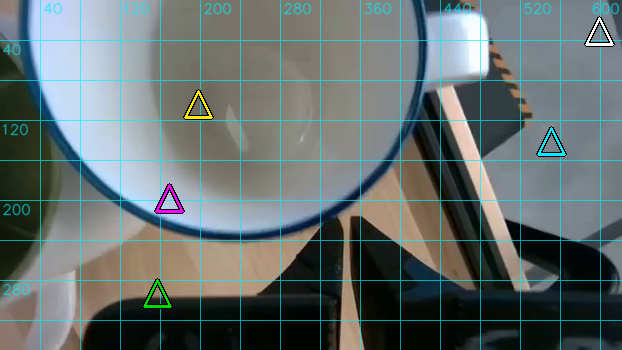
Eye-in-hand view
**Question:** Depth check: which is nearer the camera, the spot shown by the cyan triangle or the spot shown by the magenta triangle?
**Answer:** The spot shown by the magenta triangle.

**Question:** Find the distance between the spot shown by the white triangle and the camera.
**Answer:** 47.7 inches.

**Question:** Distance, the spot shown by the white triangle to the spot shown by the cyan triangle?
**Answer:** 18.3 inches.

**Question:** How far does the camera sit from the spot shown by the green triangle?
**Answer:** 6.9 inches.

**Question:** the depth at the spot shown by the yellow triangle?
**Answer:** 4.7 inches.

